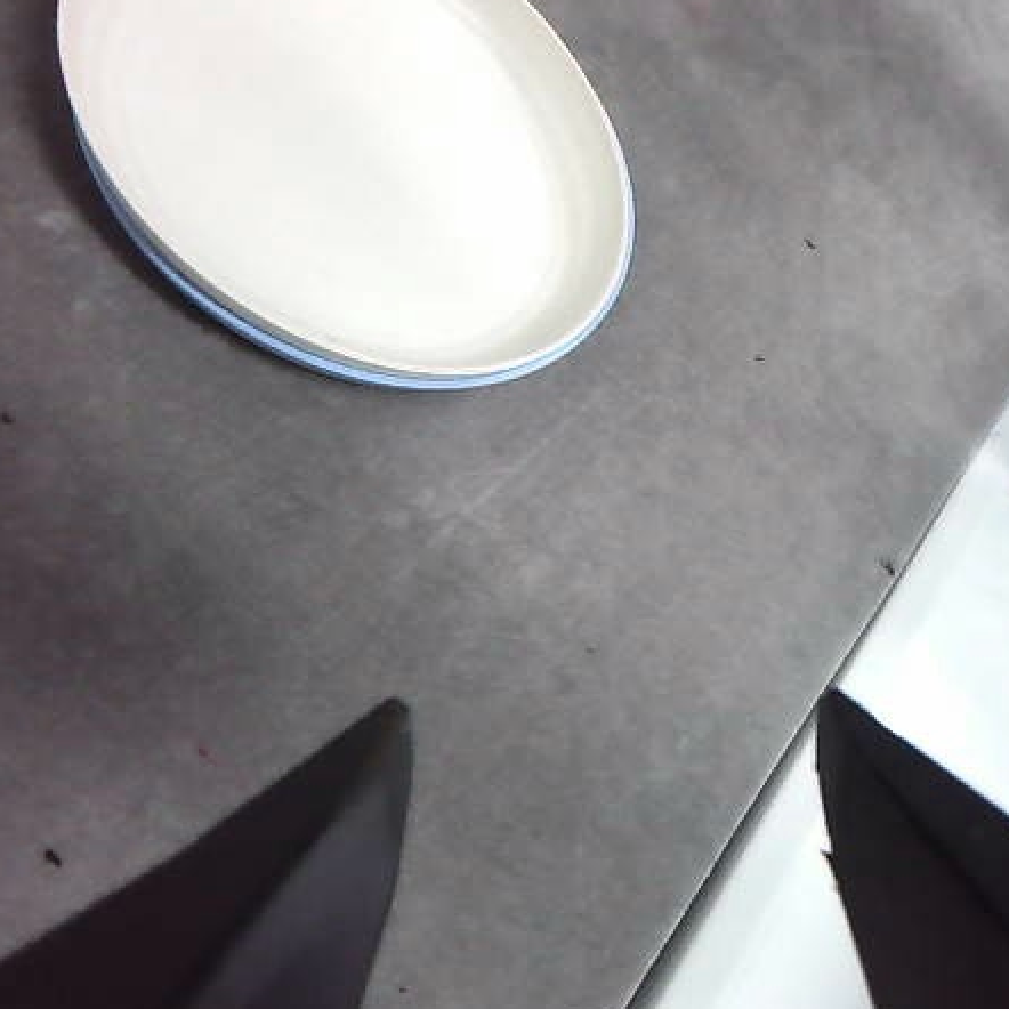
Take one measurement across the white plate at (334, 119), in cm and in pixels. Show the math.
Physical size ≈ 19.9 cm
Edges: (92, 155), (622, 155)
Apparent size = 622 - 92 = 530 px
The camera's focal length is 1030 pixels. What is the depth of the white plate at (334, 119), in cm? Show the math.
Distance from the camera = focal length · physical size / apparent size = 1030 · 19.9 / 530 = 38.7 cm
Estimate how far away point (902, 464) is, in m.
0.470
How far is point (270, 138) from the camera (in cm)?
37.1
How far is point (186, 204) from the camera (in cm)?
34.3
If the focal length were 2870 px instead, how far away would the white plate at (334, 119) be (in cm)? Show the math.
Distance from the camera = focal length · physical size / apparent size = 2870 · 19.9 / 530 = 107.8 cm
